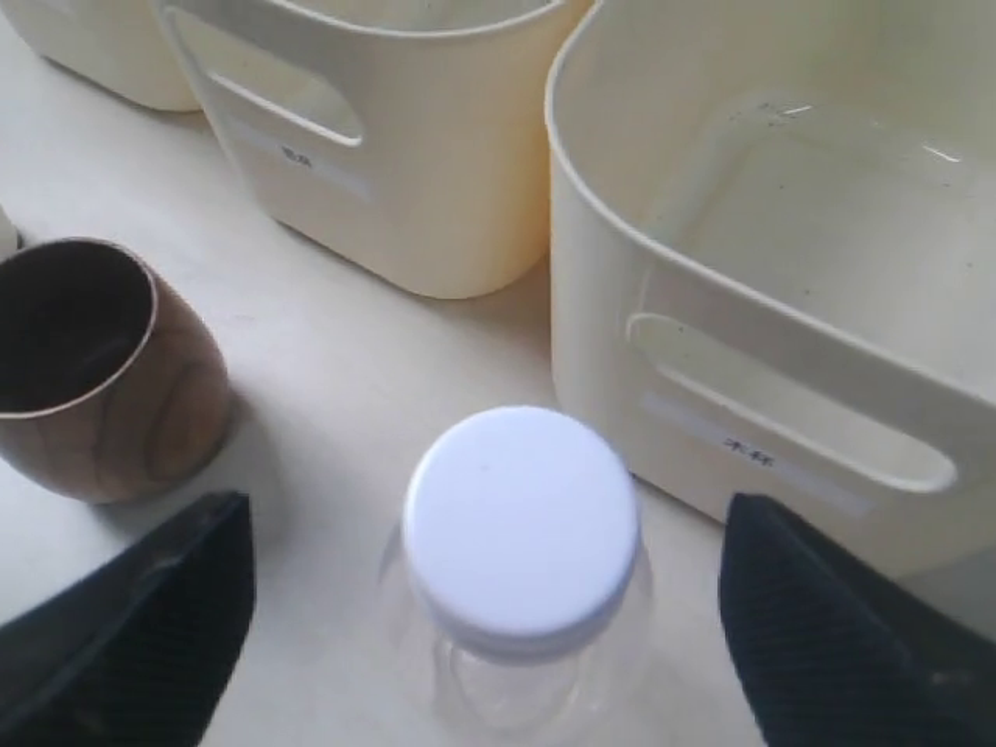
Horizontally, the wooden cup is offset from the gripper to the left.
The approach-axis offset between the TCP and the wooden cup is 10.9cm.
